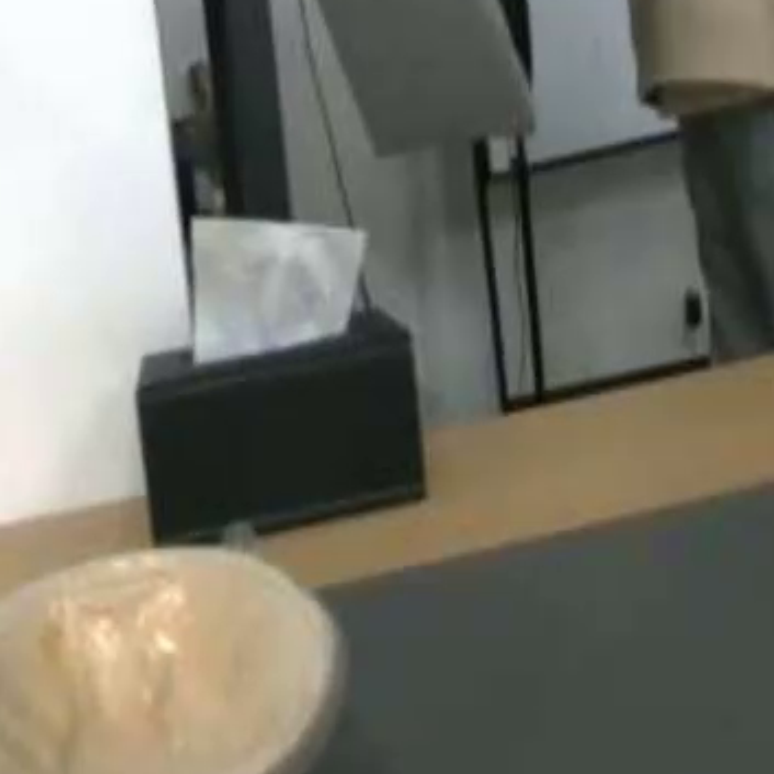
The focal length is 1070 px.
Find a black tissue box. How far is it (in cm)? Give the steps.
Location: (294, 437)
Opposite edges: (145, 458), (417, 399)
Apparent span = √((417 - 145)² + (458 - 399)²) = 278 px
Real span ≈ 19.5 cm
Distance from the camera = focal length × real span / apparent span = 1070 × 19.5 / 278 = 75.1 cm
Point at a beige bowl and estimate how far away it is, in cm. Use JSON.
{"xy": [141, 704], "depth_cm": 48.4}
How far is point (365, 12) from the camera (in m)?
2.11
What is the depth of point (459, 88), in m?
2.03
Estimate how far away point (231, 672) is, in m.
0.47
